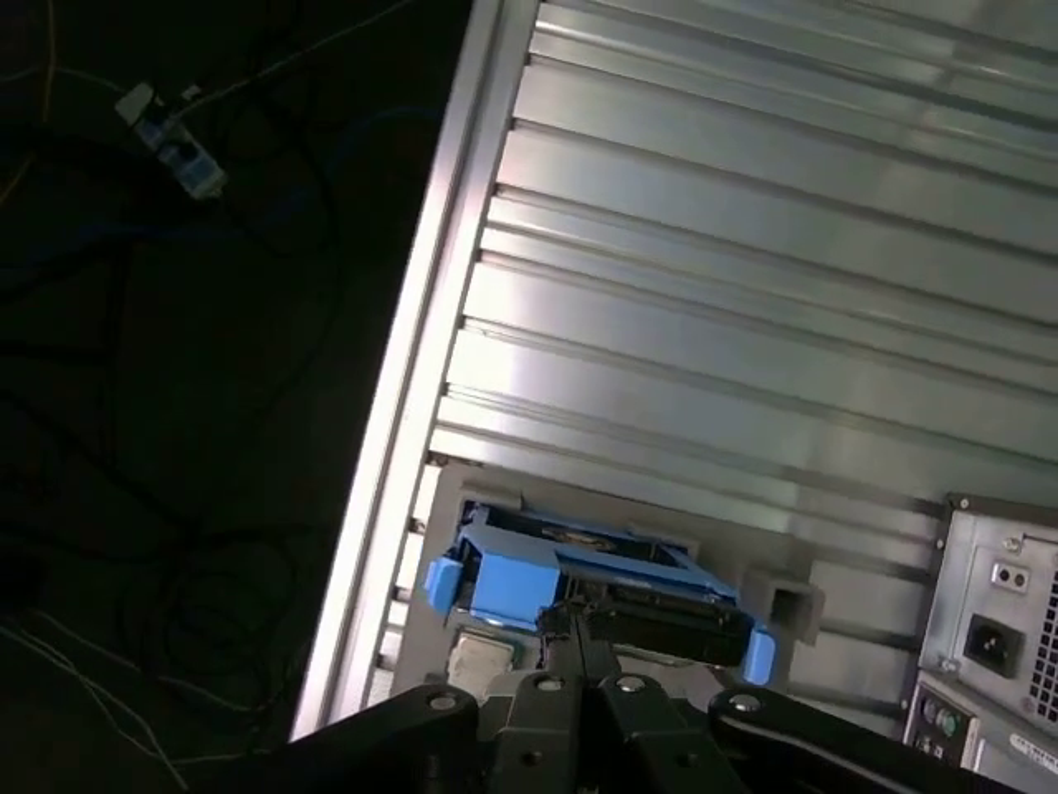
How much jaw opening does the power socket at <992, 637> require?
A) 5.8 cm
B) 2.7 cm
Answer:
B)
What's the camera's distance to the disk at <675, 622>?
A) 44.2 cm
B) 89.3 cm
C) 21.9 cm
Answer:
C)
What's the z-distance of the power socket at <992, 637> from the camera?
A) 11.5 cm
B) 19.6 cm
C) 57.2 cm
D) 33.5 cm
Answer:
D)
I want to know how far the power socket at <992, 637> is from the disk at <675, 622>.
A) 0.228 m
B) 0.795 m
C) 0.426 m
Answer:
A)
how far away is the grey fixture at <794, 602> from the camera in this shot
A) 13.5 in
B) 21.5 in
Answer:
A)
